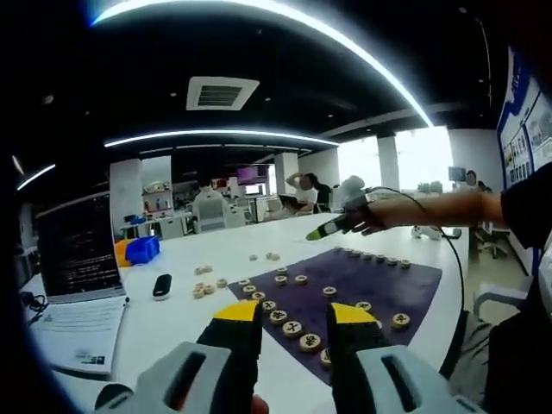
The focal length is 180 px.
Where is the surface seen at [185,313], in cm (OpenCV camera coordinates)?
(-19.5, 17.3, 27.4)

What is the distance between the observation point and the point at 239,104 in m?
2.398

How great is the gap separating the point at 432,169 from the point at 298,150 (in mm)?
4543

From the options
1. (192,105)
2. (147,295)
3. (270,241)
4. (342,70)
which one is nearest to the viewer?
(147,295)

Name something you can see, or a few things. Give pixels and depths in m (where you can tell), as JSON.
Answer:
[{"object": "paper sheet", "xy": [83, 332]}, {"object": "open laptop", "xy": [78, 250]}, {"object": "blue bin", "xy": [142, 250], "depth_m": 0.546}, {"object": "white table", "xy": [181, 315], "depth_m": 0.267}, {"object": "purple cloth chessboard", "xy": [388, 280], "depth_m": 0.348}]

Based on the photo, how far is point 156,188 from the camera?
3.034 metres

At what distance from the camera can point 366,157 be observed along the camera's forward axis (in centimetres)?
498.2

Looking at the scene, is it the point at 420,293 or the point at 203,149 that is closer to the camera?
the point at 420,293

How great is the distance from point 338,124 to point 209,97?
11.379 feet

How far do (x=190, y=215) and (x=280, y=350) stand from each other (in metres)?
3.057

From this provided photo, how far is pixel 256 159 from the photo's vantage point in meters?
6.219

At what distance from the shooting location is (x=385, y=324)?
21.7 cm

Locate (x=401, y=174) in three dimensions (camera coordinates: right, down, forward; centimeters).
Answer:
(309.9, -131.3, 421.6)

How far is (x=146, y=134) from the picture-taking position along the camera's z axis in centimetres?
257.1

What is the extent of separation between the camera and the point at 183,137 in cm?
375.3

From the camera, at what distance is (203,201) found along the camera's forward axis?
101.20 inches

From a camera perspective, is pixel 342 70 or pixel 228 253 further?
pixel 342 70

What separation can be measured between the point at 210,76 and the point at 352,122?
375.9 cm
